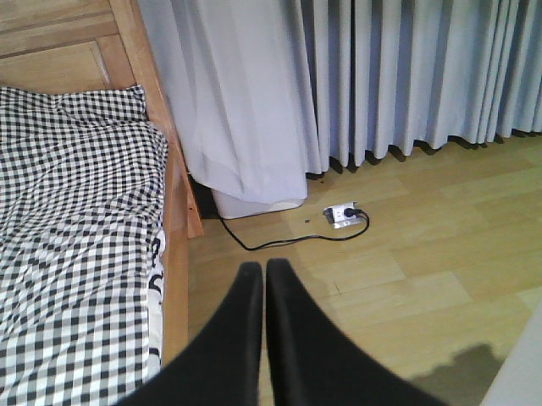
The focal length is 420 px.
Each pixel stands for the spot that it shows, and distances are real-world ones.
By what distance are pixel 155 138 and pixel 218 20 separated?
0.400 metres

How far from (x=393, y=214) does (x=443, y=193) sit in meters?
0.223

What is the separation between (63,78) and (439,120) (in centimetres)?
136.3

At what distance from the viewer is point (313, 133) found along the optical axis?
5.291 ft

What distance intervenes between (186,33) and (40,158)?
565 millimetres

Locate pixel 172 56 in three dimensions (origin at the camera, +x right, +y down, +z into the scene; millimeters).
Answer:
(-280, -400, 1310)

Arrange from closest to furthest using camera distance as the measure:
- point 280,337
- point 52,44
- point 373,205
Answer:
point 280,337, point 52,44, point 373,205

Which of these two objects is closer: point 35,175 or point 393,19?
point 35,175

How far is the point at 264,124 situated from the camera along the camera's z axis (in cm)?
141.8

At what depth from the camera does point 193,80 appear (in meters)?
1.344

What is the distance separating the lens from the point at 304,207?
1.626m

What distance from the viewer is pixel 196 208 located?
149.5 cm

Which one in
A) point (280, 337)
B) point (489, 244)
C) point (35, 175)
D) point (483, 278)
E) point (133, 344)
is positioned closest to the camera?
point (280, 337)

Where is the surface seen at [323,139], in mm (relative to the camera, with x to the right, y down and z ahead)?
(236, -176, 1645)

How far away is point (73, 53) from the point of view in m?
1.151

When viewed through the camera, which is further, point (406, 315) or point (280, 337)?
point (406, 315)

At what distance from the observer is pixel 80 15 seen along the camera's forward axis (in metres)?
1.101

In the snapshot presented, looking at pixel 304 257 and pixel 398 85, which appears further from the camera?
pixel 398 85

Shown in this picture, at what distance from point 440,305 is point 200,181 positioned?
82.6 centimetres

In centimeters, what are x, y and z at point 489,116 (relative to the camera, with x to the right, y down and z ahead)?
(91.0, -27.6, 170.7)

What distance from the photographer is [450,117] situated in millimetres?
1733

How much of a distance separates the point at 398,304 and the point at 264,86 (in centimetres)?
78.0

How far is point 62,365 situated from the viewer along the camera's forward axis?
20.85 inches
